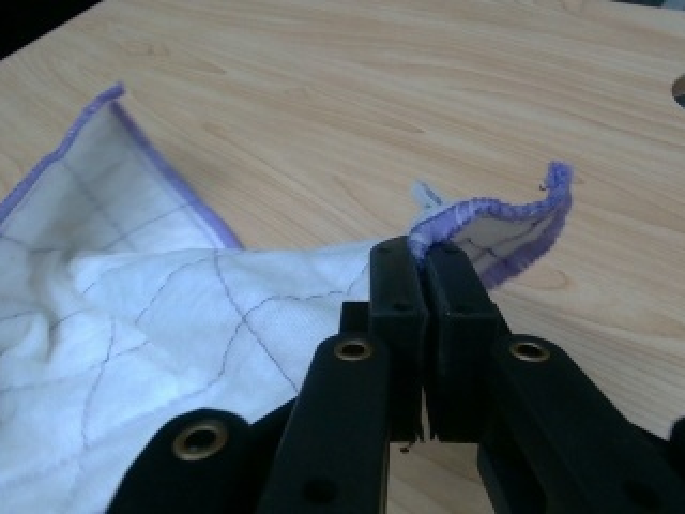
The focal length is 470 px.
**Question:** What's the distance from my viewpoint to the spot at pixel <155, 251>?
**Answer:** about 238 mm

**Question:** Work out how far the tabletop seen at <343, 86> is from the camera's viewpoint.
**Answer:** about 330 mm

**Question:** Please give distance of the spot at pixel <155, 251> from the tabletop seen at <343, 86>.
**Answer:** about 177 mm

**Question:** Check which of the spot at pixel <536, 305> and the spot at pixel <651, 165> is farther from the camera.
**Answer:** the spot at pixel <651, 165>

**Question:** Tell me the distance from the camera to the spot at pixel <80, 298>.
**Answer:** about 227 mm

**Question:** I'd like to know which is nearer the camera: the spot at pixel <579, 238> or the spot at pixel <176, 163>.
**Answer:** the spot at pixel <579, 238>

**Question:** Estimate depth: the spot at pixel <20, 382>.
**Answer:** about 213 mm

